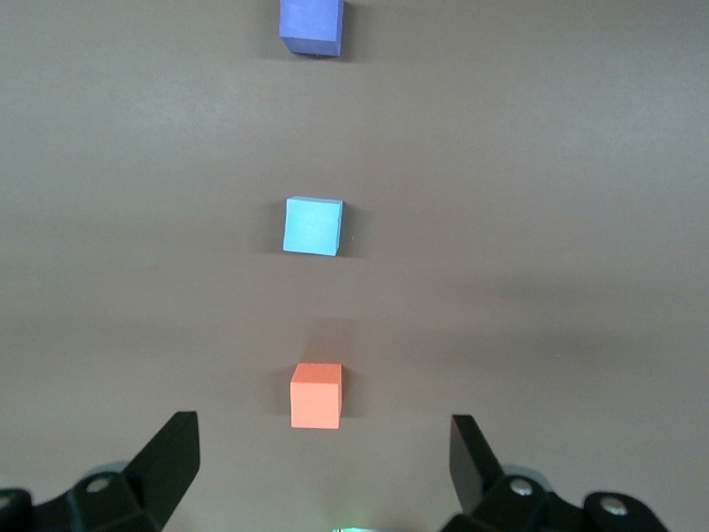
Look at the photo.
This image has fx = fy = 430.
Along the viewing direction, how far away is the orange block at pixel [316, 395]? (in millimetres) 538
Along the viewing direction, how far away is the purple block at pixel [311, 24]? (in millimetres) 443
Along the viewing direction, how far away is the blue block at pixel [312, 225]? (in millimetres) 489
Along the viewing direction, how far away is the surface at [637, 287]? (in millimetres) 555
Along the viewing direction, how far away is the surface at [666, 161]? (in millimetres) 519
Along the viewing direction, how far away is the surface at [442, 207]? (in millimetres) 538
